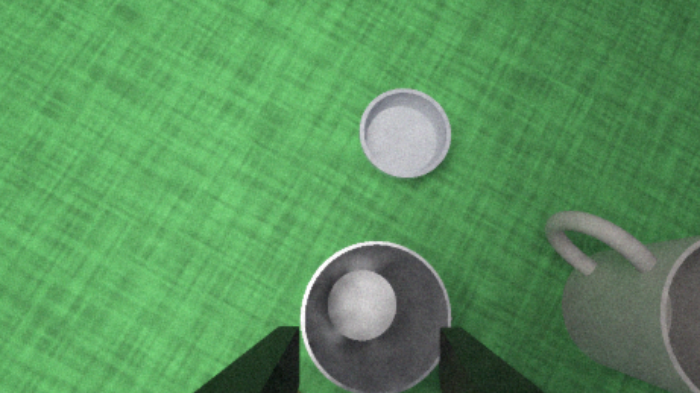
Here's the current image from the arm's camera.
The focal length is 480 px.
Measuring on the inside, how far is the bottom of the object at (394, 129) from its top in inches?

0.6

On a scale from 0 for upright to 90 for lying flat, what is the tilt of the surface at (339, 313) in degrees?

89

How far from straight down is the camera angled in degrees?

10

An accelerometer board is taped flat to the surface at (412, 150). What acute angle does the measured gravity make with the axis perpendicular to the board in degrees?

0

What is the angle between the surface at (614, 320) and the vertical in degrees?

2

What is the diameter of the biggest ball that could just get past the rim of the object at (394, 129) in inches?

1.9

